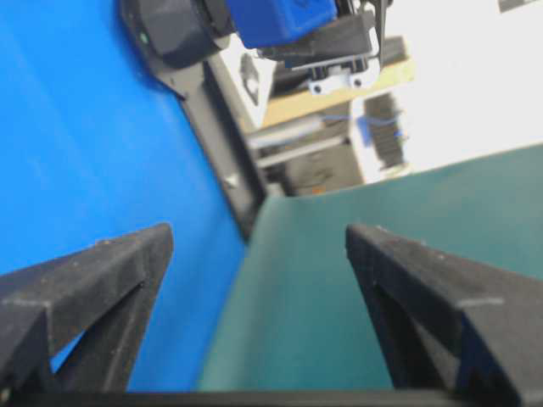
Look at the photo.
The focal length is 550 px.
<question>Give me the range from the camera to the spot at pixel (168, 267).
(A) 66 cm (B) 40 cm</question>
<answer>(A)</answer>
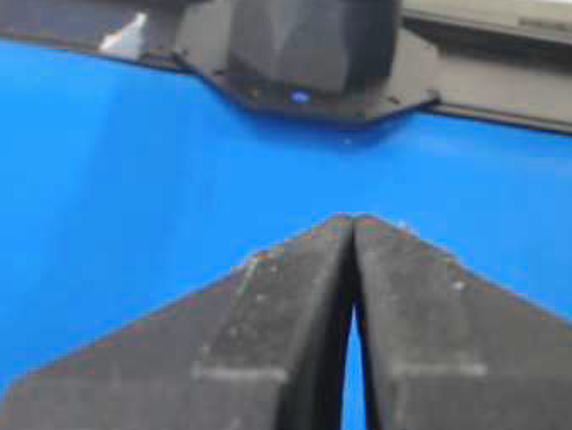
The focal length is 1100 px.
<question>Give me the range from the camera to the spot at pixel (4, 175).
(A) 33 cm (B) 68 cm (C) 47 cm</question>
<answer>(B)</answer>
